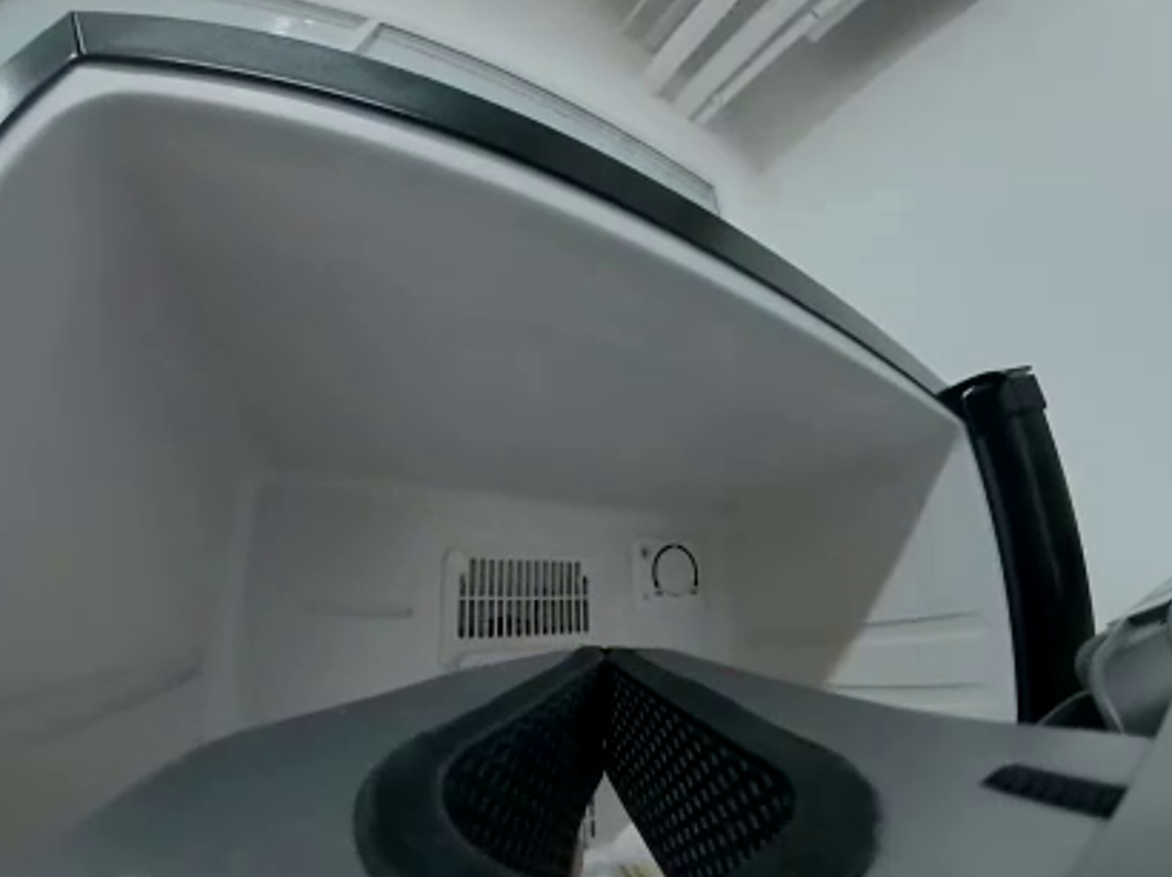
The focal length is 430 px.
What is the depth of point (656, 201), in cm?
10.1
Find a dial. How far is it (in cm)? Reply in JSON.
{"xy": [673, 569], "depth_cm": 32.0}
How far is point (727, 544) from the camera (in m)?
0.34
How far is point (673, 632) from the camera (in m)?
0.30
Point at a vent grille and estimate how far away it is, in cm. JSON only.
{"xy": [527, 595], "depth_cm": 25.7}
